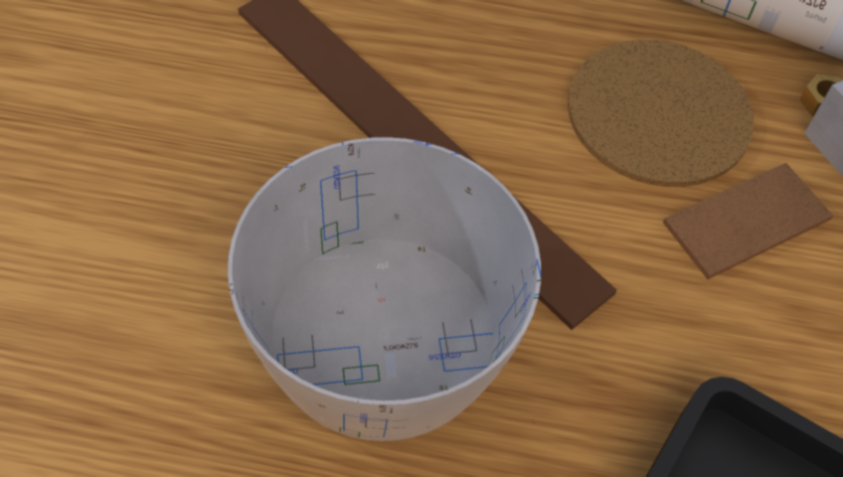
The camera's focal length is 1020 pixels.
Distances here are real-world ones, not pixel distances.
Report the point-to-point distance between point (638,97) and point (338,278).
178 millimetres
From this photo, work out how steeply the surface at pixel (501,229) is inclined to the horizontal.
81°
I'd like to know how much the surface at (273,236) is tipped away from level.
79°
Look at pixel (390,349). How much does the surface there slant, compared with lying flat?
0°
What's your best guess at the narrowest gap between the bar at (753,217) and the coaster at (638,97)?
9 millimetres
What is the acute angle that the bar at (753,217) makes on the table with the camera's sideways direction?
28°
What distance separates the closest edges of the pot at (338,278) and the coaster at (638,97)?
89 millimetres
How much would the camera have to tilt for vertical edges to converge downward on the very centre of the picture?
33°
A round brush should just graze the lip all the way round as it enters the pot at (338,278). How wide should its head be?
113 millimetres
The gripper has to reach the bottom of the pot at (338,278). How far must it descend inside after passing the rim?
57 millimetres
